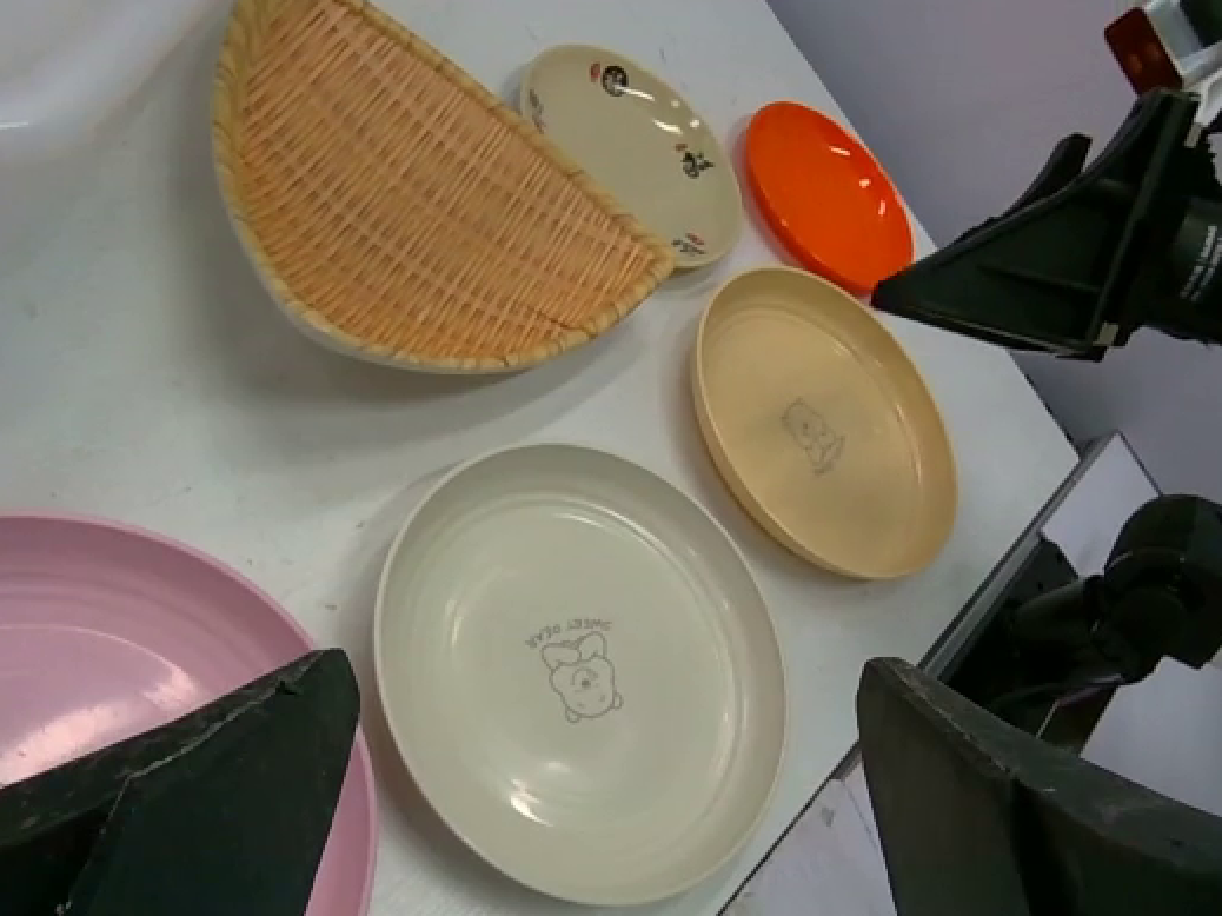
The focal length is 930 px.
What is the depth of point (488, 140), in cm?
46.7
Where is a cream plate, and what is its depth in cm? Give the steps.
Position in the image: (582, 667)
Opposite edges: (475, 463), (687, 886)
Size in the image = √((687 - 475)² + (886 - 463)²) = 473 px
Real size ≈ 19.4 cm
Distance from the camera = focal length · real size / size in the image = 930 · 19.4 / 473 = 38.1 cm
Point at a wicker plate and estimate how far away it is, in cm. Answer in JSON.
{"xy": [420, 231], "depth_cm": 43.6}
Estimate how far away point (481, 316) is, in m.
0.429
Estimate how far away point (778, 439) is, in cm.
53.0
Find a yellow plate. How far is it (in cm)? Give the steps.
Position in the image: (822, 427)
Opposite edges: (746, 275), (896, 576)
Size in the image = √((896 - 746)² + (576 - 275)²) = 336 px
Real size ≈ 19.6 cm
Distance from the camera = focal length · real size / size in the image = 930 · 19.6 / 336 = 54.2 cm
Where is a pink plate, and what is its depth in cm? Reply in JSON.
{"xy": [57, 634], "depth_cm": 30.0}
